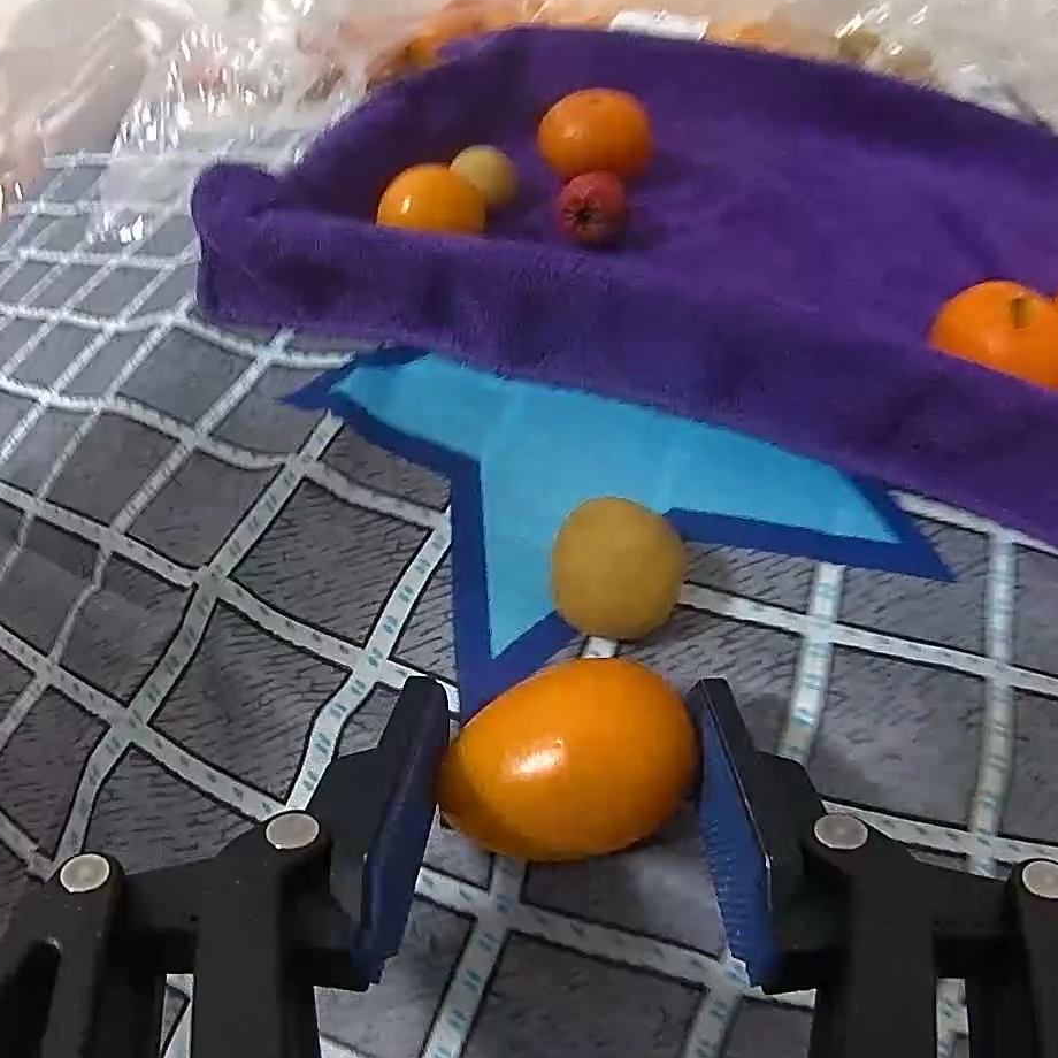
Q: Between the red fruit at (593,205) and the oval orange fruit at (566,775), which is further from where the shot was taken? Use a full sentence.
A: From the camera's viewpoint, the farther of the oval orange fruit at (566,775) and the red fruit at (593,205) is the red fruit.
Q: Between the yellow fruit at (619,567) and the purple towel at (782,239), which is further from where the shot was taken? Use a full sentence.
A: From the camera's viewpoint, the farther of the purple towel at (782,239) and the yellow fruit at (619,567) is the purple towel.
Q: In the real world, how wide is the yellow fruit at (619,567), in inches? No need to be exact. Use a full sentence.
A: Width-wise, the yellow fruit at (619,567) comes in at 1in.
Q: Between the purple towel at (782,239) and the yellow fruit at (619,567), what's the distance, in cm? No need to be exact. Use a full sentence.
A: A string stretched from the purple towel at (782,239) to the yellow fruit at (619,567) would measure 15cm.
